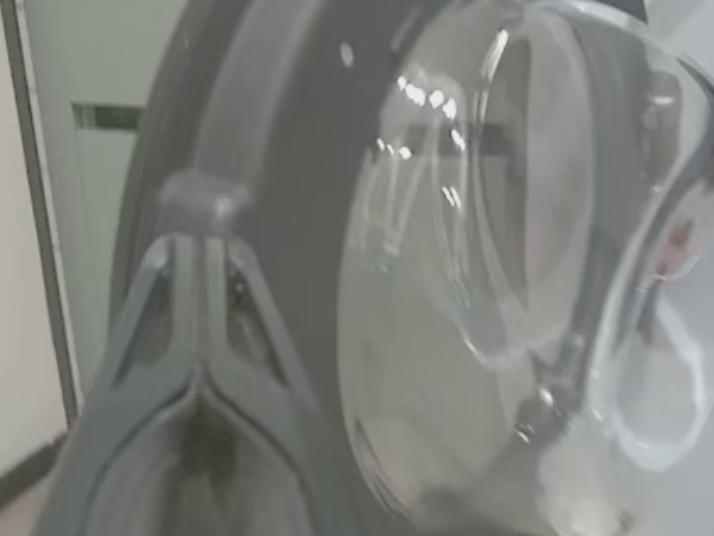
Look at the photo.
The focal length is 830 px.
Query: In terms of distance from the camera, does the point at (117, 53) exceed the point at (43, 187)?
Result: nope
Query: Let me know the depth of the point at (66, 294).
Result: About 111.4 cm.
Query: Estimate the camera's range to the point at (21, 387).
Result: 110.1 cm or so.
